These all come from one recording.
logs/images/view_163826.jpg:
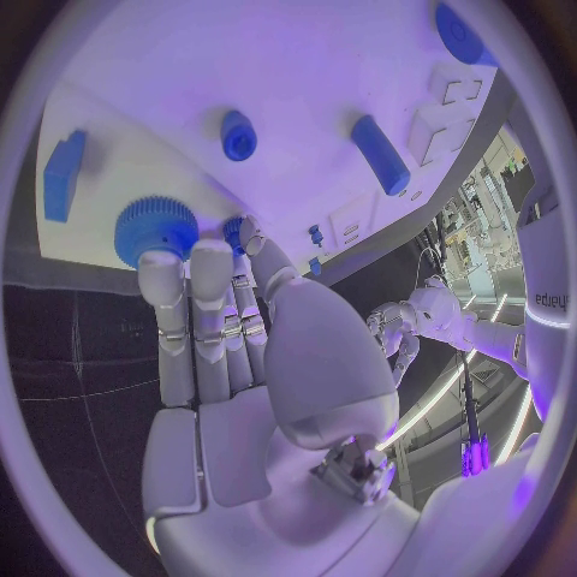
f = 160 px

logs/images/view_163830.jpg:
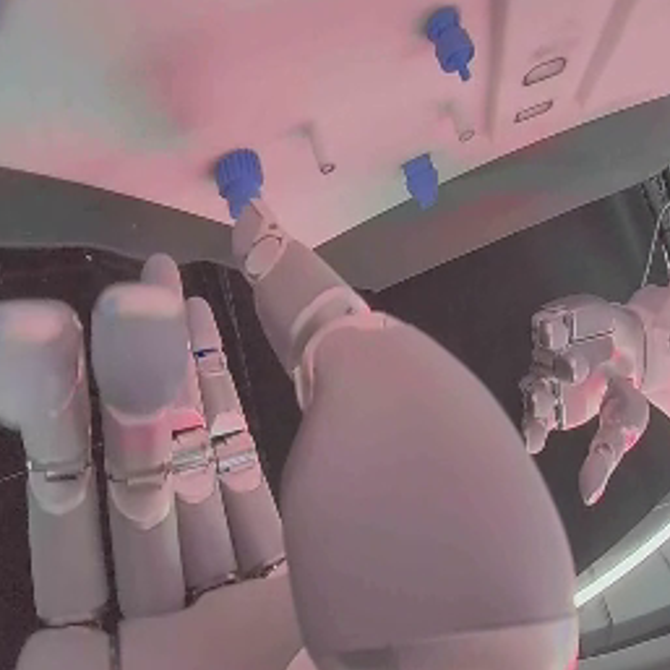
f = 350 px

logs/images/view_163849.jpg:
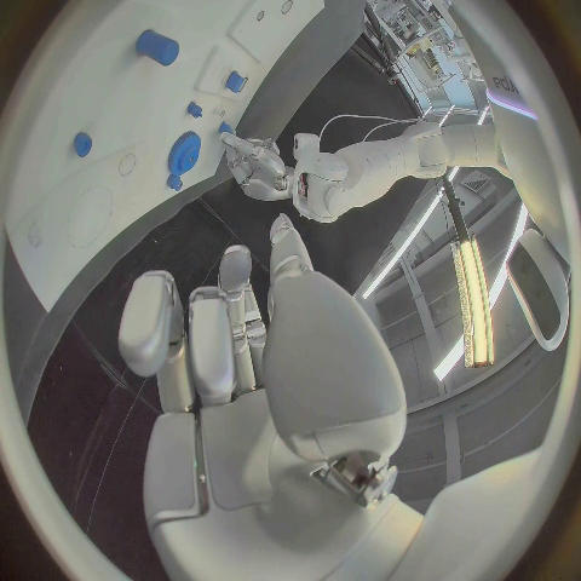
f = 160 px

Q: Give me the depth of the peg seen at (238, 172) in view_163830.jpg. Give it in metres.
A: 0.142
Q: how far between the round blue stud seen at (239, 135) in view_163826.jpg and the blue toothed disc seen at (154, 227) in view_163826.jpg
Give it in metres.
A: 0.070
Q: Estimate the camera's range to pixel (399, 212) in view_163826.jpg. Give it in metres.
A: 0.234
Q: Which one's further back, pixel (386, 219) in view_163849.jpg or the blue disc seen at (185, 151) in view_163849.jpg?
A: pixel (386, 219) in view_163849.jpg
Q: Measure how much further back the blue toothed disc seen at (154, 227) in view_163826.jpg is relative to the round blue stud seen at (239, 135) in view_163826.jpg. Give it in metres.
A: 0.031
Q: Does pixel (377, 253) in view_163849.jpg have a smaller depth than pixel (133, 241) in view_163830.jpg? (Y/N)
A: N
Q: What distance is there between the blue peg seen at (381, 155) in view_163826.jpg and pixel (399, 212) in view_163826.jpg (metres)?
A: 0.240
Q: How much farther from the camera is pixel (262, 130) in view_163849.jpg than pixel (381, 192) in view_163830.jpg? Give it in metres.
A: 0.162
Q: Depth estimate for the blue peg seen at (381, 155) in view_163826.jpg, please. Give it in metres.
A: 0.062
